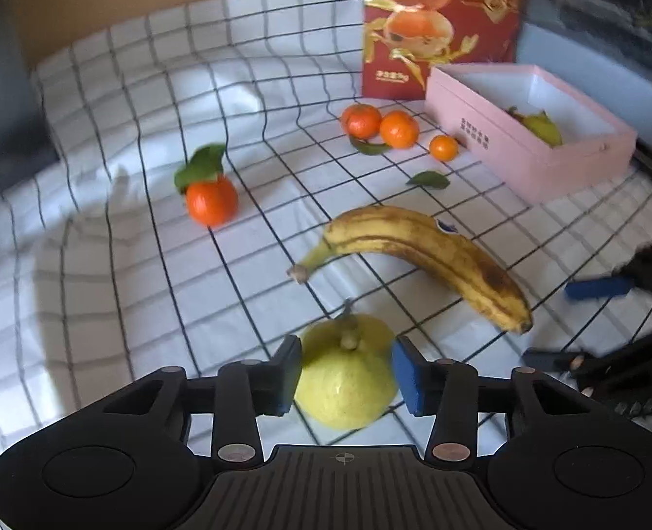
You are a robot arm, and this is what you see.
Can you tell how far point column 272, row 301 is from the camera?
25.4 centimetres.
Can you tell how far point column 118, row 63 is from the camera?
32.0 centimetres.
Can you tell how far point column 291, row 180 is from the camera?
34.1 centimetres.
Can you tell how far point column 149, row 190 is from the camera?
33.3 centimetres.
